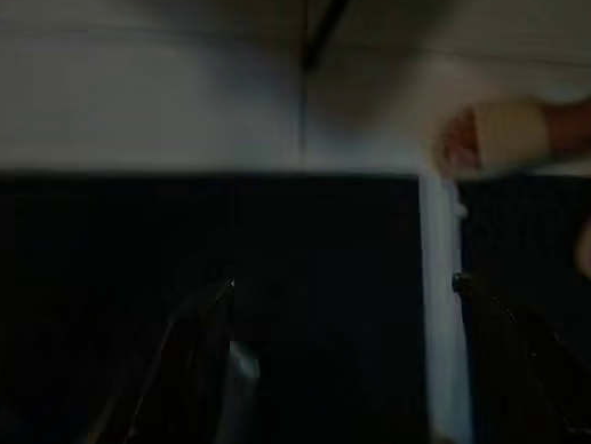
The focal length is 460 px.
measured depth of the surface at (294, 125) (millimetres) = 687
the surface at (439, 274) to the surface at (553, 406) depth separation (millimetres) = 570
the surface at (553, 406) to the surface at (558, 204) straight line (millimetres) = 682
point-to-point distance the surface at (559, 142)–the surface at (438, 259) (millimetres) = 230
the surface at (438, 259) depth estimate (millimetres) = 640
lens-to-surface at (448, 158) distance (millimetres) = 654
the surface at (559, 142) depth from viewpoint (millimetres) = 626
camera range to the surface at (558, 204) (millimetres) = 657
